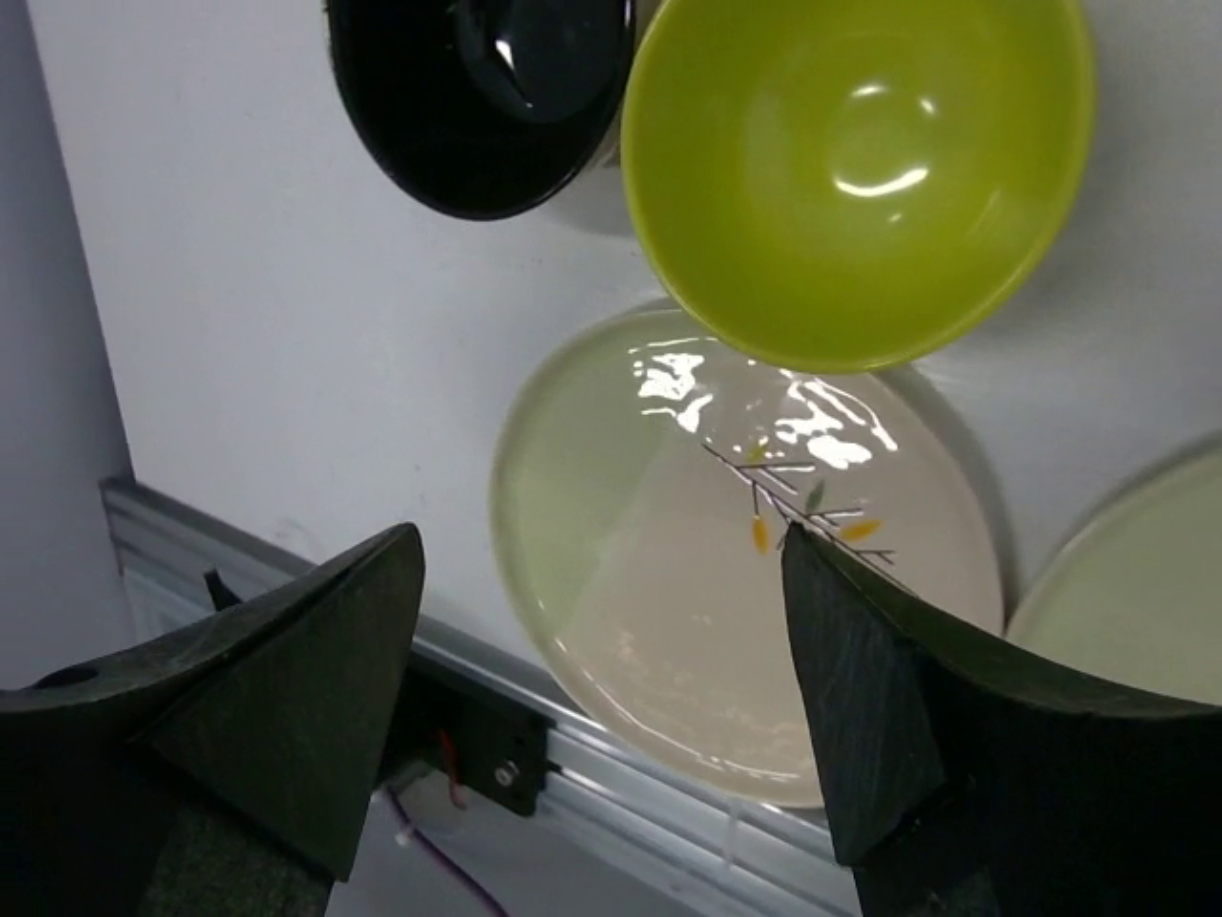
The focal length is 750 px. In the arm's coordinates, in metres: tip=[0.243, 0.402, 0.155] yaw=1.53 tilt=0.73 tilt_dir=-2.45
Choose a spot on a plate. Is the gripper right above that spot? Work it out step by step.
Plate: at (659, 453)
Where the gripper would land: (815, 390)
Gap right in the picture ≈ -0.059 m
Gap up in the picture ≈ -0.034 m
Picture right, in the arm's axes = (cos(yaw), sin(yaw)) = (cos(1.53), sin(1.53)) = (0.041, 0.999)
Picture up, in the arm's axes = (-sin(yaw), cos(yaw)) = (-0.999, 0.041)
Move = gap right * picture right + gap up * picture up = -0.059 * (0.041, 0.999) + (-0.034) * (-0.999, 0.041) = (0.032, -0.060) m
New position = tip + move = (0.243, 0.402) + (0.032, -0.060) = (0.275, 0.342) m
Distance to move = sqrt(0.032^2 + (-0.060)^2) = 0.068 m
Lined up (within 0.02 m)? 0.068 >= 0.02, so no
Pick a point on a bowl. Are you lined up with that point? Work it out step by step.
Bowl: at (854, 172)
Where the gripper would land: (815, 390)
Gap right in the picture ≈ 0.010 m
Gap up in the picture ≈ 0.069 m
Picture right, in the arm's axes = (cos(yaw), sin(yaw)) = (cos(1.53), sin(1.53)) = (0.041, 0.999)
Picture up, in the arm's axes = (-sin(yaw), cos(yaw)) = (-0.999, 0.041)
Move = gap right * picture right + gap up * picture up = 0.010 * (0.041, 0.999) + 0.069 * (-0.999, 0.041) = (-0.069, 0.013) m
New position = tip + move = (0.243, 0.402) + (-0.069, 0.013) = (0.174, 0.415) m
Distance to move = sqrt((-0.069)^2 + 0.013^2) = 0.070 m
Lined up (within 0.02 m)? 0.070 >= 0.02, so no
